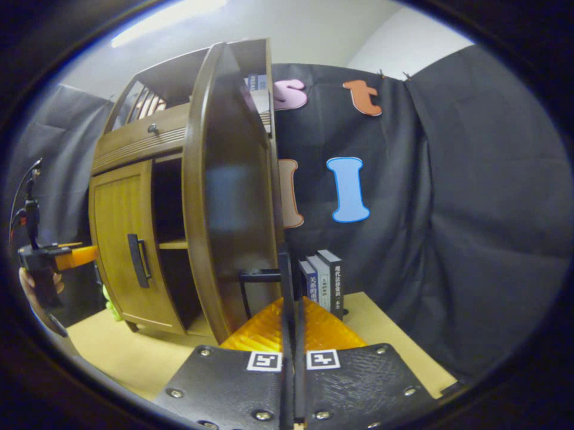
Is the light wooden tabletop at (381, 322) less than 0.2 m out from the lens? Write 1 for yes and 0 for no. 0
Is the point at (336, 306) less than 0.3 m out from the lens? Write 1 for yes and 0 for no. 0
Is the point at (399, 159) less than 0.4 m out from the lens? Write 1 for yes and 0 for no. 0
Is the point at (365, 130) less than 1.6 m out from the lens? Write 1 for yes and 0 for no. 1
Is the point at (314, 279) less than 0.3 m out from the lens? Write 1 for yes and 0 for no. 0
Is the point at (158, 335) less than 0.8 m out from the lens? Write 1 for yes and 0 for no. 1
